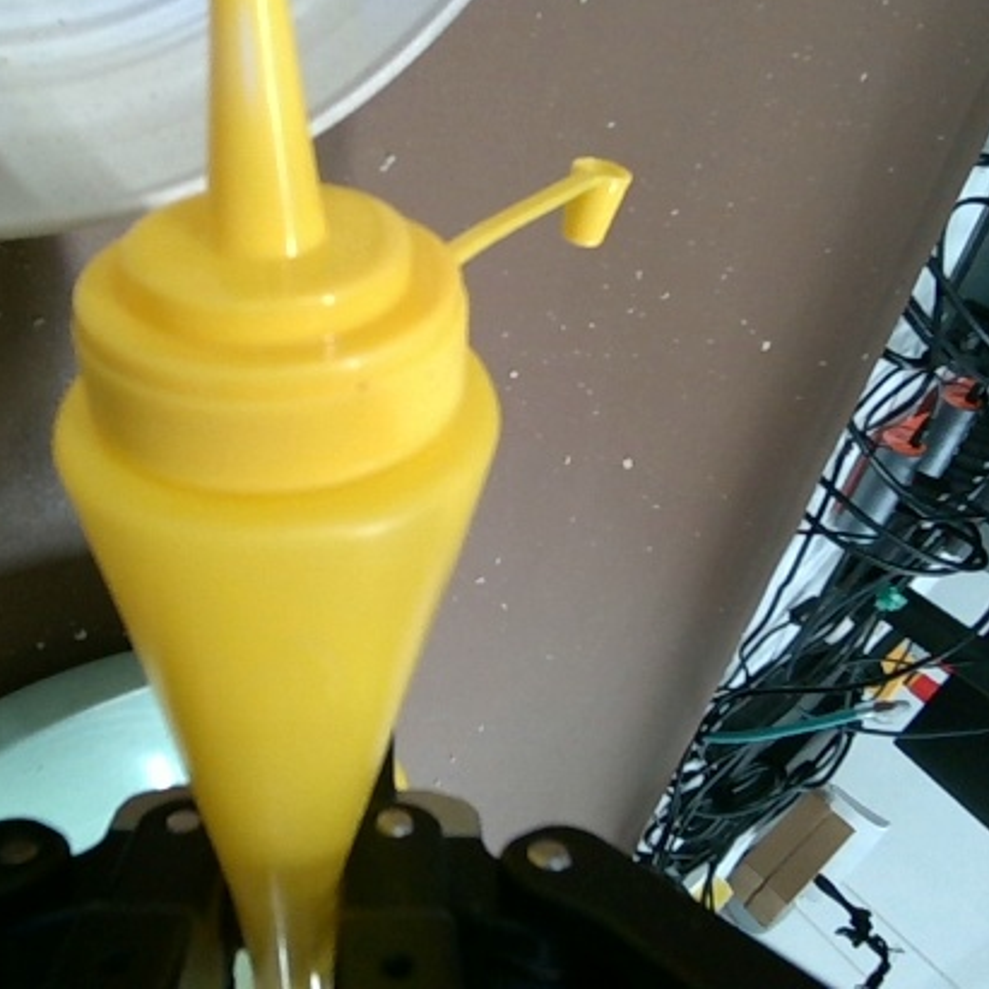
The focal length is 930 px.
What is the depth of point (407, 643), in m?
0.097
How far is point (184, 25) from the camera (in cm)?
15.0
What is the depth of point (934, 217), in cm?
45.7
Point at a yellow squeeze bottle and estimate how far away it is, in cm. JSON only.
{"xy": [273, 446], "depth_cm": 7.7}
